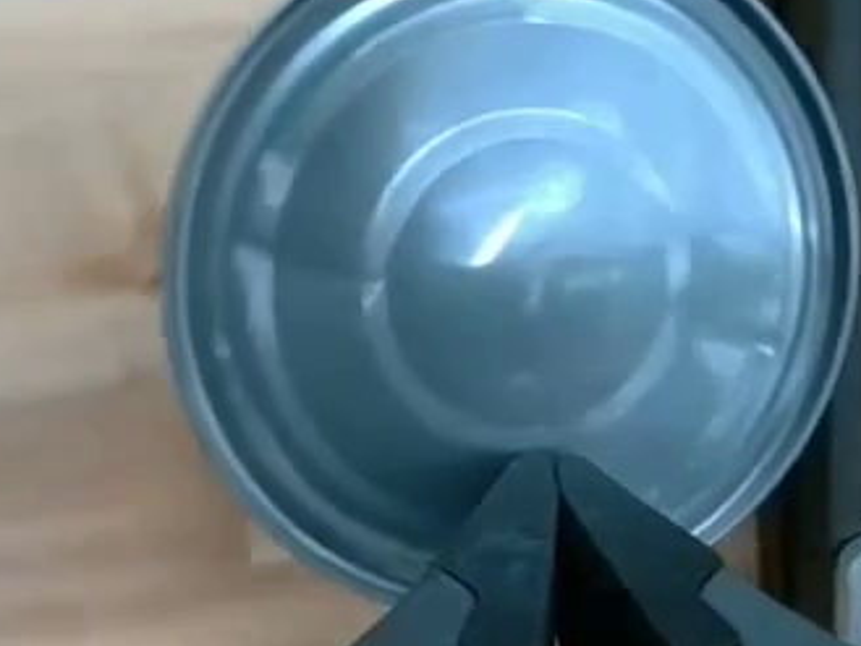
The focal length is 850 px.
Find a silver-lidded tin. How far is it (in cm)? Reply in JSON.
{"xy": [509, 257], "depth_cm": 10.9}
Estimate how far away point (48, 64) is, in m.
0.117
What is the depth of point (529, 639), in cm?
6.3
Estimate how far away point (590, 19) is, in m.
0.107
